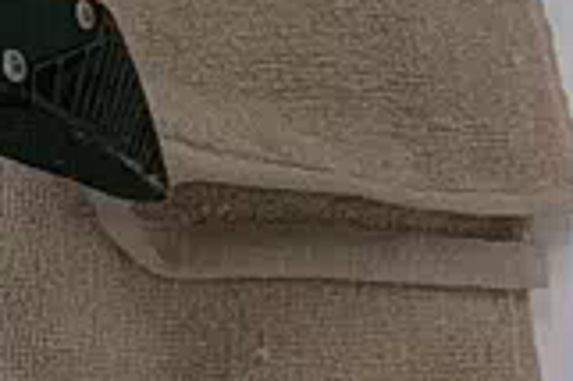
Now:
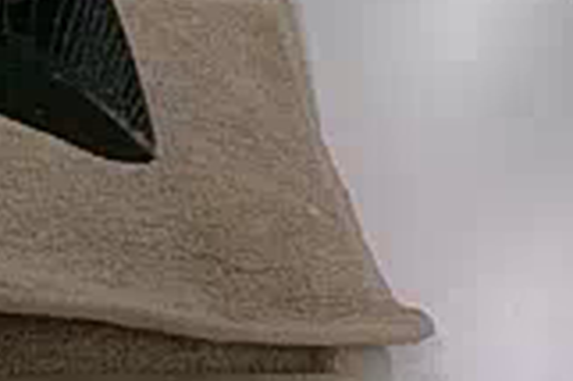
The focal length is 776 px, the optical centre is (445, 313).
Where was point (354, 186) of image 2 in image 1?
[557, 21]
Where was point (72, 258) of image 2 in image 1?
[291, 107]
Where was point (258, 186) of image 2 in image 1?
[464, 26]
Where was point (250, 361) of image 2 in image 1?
[445, 222]
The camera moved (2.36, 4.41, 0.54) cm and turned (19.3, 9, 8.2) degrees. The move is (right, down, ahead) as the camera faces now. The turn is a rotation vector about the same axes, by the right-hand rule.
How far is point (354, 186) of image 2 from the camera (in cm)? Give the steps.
Same point in image 1: (557, 21)
Lens distortion: small
With the camera's turn undone = (557, 21) rotated by (-19.3, -9, -8.2) degrees = (409, 292)
Disparity in y = 292 - 186 = 106 px
Pixels from centre = 292 - 313 = -21 px
Depth = (focal length · move down - pixels from centre · move ahead) / disparity = (776 · 4.41 - (-21) · 0.54) / 106 = (3422.16 - (-11.34)) / 106 = 3433.5 / 106 = 32.4 cm
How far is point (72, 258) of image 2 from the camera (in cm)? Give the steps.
Same point in image 1: (291, 107)
Lens distortion: small
With the camera's turn undone = (291, 107) rotated by (-19.3, -9, -8.2) degrees = (155, 403)
Disparity in y = 403 - 258 = 145 px
Pixels from centre = 403 - 313 = 90 px
Depth = (focal length · move down - pixels from centre · move ahead) / disparity = (776 · 4.41 - 90 · 0.54) / 145 = (3422.16 - 48.6) / 145 = 3373.56 / 145 = 23.3 cm
